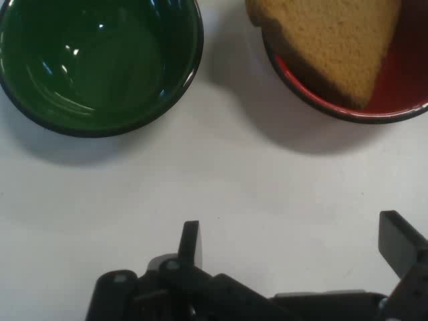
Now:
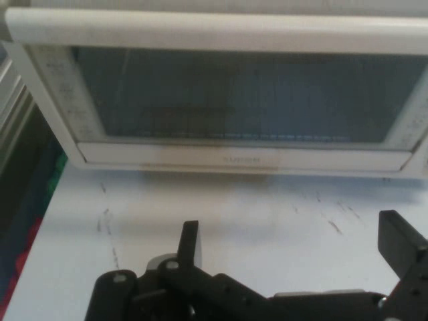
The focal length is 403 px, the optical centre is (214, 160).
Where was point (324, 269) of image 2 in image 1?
out of view
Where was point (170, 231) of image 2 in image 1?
out of view
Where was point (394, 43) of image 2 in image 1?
out of view
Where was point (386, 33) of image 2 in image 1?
out of view
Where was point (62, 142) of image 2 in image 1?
out of view
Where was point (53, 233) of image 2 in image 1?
out of view
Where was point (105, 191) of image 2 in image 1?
out of view
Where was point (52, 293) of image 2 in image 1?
out of view
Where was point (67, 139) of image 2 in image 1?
out of view
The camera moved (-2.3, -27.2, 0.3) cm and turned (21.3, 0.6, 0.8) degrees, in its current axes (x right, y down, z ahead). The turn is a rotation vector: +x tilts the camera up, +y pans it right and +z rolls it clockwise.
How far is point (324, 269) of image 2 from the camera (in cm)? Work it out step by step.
Match in image 1: out of view, so can't triangulate
Depth by eye ≈ 48.5 cm
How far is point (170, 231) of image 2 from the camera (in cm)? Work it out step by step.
Match in image 1: out of view, so can't triangulate
Depth by eye ≈ 51.1 cm
